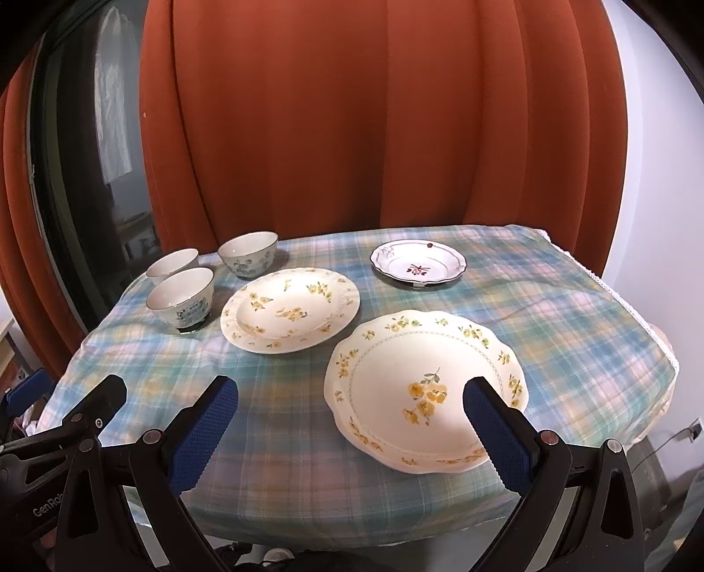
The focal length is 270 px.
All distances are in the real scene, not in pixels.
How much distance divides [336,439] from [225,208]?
58.4 cm

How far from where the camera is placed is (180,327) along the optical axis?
14.33 inches

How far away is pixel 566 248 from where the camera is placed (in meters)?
0.615

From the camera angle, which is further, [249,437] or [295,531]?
[249,437]

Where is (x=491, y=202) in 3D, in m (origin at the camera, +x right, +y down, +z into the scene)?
(0.380, -0.268, 0.625)

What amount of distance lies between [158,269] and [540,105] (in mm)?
1028

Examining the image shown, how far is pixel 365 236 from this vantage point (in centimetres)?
64.1

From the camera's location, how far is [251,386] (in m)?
0.302

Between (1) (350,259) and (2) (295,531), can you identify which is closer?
(2) (295,531)

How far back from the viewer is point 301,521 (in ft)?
0.567

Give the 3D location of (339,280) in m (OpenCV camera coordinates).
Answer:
(-0.017, -0.033, 0.427)

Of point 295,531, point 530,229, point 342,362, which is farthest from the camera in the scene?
point 530,229

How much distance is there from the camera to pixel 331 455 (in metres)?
0.228

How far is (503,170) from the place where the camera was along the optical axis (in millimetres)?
559

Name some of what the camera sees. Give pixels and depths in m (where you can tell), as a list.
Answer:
- round flowered plate (291, 310): 0.415 m
- bowls (181, 293): 0.411 m
- small plate (418, 264): 0.516 m
- dark window (88, 132)
- scalloped plate (423, 387): 0.280 m

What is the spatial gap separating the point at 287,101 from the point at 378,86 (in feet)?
0.664

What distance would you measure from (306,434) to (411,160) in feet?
1.916

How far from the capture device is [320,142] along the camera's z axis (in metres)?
0.531
